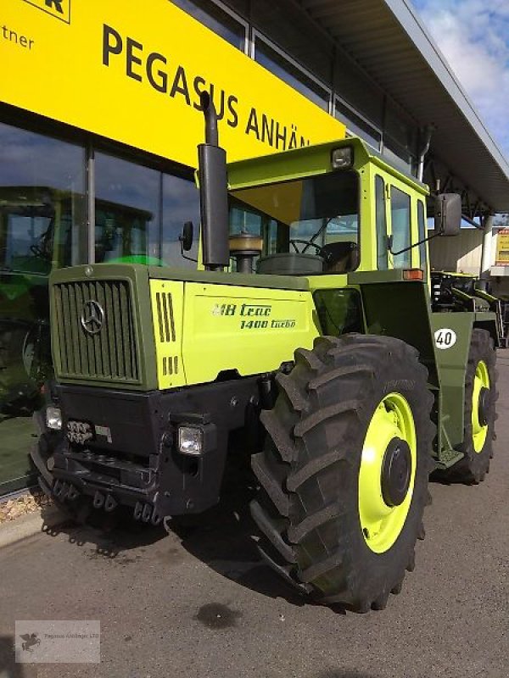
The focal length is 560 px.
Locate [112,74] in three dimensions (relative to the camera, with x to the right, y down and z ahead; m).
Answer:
(-1.17, -2.18, 4.60)

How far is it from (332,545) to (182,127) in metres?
4.40

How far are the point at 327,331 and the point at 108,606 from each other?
2085 mm

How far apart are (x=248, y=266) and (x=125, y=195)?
93.3 inches

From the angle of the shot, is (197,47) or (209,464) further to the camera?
(197,47)

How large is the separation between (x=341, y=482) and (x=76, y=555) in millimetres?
1884

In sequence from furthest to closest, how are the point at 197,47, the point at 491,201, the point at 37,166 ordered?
the point at 491,201 → the point at 197,47 → the point at 37,166

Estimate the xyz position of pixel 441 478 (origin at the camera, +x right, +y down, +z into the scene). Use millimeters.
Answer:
(1662, 1240, 4973)

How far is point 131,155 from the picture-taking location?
5.44m

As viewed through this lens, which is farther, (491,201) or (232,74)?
(491,201)

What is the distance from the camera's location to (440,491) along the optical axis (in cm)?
467

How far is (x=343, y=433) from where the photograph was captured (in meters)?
2.50

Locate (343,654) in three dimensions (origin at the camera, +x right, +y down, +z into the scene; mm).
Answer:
(391, 1395, 2471)

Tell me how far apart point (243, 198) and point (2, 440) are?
9.82 feet

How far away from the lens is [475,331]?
484 centimetres

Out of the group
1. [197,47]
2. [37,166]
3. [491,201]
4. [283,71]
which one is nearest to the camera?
[37,166]

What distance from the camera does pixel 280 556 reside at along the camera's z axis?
2.52 meters

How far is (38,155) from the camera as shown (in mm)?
4629

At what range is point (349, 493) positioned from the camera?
8.22 feet

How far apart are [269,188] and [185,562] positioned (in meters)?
2.49

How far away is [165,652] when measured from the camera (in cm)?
247

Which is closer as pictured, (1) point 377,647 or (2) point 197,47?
(1) point 377,647

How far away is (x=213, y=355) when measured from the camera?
2.96 metres
